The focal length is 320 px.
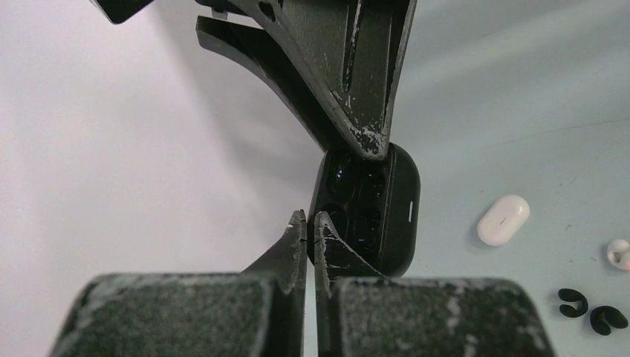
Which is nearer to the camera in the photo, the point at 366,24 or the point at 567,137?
the point at 366,24

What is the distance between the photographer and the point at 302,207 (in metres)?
0.70

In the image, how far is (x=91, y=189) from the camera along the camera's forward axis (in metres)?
0.49

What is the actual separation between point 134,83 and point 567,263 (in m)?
0.64

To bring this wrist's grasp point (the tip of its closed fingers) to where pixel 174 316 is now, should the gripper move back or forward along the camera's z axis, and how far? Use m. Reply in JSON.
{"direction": "back", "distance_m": 0.118}

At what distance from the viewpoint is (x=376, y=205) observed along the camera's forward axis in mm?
142

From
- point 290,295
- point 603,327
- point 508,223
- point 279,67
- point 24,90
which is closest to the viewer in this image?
point 290,295

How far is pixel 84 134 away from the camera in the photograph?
486 millimetres

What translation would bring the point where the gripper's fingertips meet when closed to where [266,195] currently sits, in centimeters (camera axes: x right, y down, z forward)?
(-10.2, 1.4, 50.4)

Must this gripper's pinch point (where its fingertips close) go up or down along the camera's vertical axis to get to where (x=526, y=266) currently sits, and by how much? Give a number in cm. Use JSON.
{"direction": "down", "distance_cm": 8.0}

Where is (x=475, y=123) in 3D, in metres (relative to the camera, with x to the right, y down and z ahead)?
(0.236, -0.082, 0.477)

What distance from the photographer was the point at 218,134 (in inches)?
23.51

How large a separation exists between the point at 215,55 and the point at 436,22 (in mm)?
432

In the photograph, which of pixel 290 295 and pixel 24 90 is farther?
pixel 24 90

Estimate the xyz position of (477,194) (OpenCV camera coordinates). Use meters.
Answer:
(0.218, 0.021, 0.435)

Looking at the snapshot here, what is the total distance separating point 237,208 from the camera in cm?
61.9

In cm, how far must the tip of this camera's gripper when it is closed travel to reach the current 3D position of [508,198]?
32.6

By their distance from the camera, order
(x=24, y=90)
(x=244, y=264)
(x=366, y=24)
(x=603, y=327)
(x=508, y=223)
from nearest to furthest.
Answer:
(x=366, y=24) → (x=603, y=327) → (x=508, y=223) → (x=24, y=90) → (x=244, y=264)

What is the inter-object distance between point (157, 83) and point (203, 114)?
3.47 inches

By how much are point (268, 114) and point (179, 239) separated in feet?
0.96

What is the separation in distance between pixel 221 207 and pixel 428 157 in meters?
0.38

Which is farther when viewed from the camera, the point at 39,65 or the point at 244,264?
the point at 244,264

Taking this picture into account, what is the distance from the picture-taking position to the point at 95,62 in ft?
1.62

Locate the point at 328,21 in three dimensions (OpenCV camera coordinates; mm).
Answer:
(5, -69, 140)

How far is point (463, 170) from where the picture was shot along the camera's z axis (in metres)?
0.46

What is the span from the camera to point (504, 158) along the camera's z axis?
421mm

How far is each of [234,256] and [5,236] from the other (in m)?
0.33
